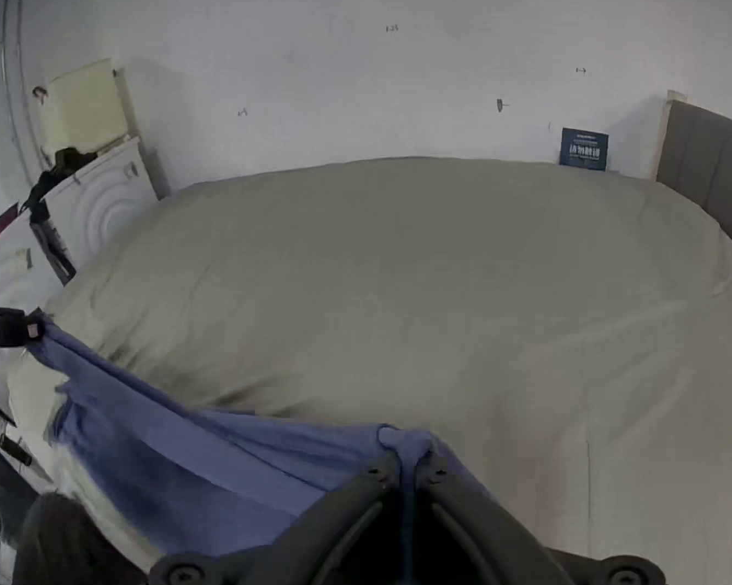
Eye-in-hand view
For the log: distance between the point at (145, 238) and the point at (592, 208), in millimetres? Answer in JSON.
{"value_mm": 1308}

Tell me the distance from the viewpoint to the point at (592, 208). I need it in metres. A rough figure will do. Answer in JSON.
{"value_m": 0.56}

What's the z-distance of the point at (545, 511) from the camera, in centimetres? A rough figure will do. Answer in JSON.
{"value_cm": 19}

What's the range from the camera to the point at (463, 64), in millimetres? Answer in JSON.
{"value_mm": 819}

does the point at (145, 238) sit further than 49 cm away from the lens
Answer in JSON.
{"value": true}

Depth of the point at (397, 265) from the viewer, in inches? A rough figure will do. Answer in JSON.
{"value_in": 19}

